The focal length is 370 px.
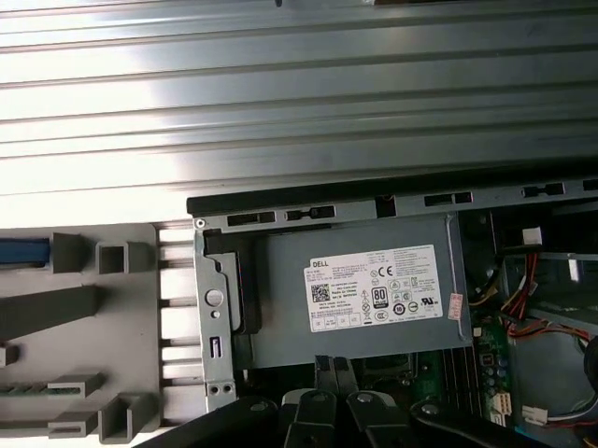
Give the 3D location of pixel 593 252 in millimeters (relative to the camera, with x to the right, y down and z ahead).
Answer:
(206, 17, 255)

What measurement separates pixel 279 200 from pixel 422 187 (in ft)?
0.27

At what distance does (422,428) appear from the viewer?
3.96 inches

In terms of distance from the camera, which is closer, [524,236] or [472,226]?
[524,236]

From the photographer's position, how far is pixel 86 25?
0.39 m

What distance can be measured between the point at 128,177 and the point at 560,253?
399 mm

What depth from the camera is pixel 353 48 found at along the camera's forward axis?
0.38 m

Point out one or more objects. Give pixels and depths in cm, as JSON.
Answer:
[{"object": "white label", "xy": [374, 290], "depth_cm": 21.5}, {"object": "grey power-supply box", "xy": [280, 326], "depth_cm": 21.4}]

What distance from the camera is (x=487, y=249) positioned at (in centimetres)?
36.0

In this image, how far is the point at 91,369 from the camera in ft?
1.19

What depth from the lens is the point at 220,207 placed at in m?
0.21

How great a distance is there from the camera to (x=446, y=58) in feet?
1.25

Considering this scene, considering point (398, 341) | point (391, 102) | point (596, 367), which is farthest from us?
point (391, 102)

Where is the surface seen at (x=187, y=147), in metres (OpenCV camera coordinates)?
(-0.115, -0.084, 0.380)

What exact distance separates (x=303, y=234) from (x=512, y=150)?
280 mm

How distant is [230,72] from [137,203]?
16.7 centimetres

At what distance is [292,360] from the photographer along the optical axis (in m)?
0.21

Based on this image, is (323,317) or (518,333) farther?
(518,333)
